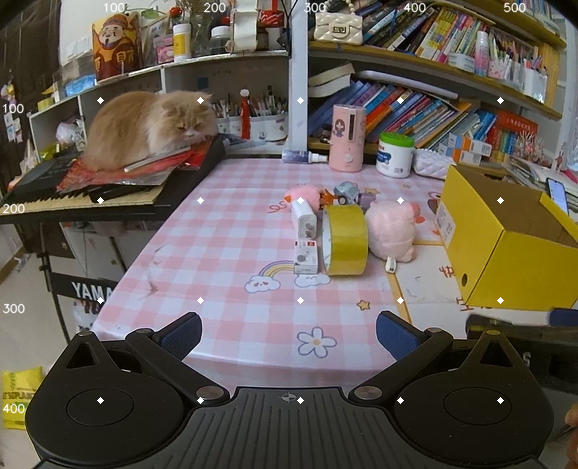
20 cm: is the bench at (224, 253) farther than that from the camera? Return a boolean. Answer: True
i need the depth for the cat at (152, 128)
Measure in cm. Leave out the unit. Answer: 53
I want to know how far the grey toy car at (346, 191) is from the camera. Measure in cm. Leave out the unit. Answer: 43
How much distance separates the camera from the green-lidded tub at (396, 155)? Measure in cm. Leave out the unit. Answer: 59
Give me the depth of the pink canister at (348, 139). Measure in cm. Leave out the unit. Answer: 59
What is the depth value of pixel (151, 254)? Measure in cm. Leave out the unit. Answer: 37
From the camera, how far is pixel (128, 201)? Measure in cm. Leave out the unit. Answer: 49
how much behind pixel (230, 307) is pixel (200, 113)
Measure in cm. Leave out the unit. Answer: 24
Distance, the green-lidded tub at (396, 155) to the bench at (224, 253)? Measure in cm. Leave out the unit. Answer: 47
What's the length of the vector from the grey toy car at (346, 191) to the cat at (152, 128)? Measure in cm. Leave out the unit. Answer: 47
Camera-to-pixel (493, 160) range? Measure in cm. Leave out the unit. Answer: 72
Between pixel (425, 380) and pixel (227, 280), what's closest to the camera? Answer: pixel (425, 380)
